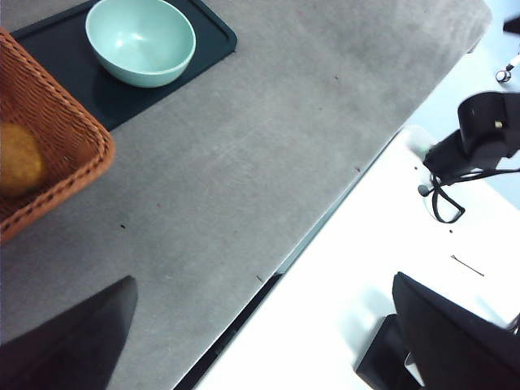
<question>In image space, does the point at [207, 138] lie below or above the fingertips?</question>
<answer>Above</answer>
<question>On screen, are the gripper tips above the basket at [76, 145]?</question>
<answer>No</answer>
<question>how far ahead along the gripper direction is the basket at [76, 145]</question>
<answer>~26 cm</answer>
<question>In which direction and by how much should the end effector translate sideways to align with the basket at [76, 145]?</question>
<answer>Left: 19 cm</answer>
